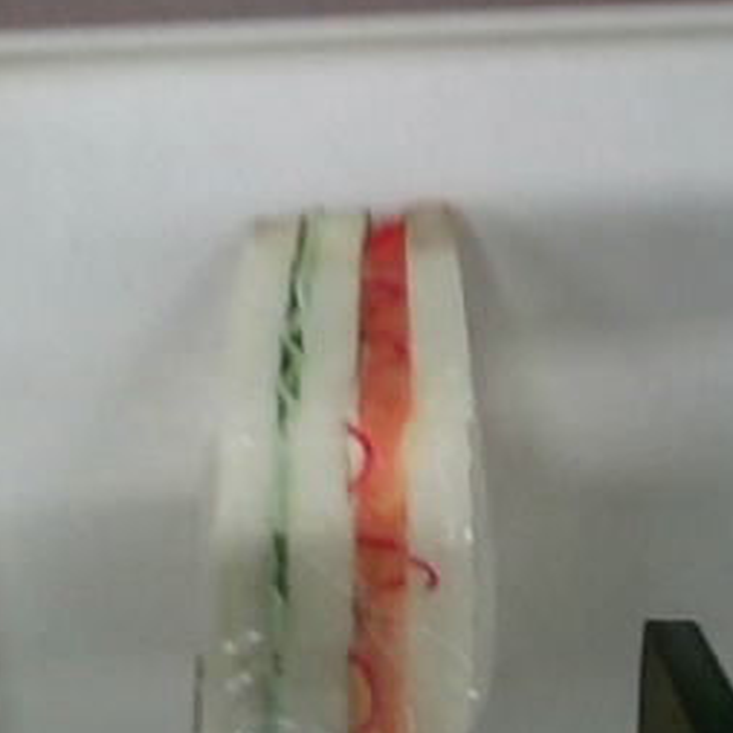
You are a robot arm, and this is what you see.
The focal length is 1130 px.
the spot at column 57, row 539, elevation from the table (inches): 0
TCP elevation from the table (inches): 4
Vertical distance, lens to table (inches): 10
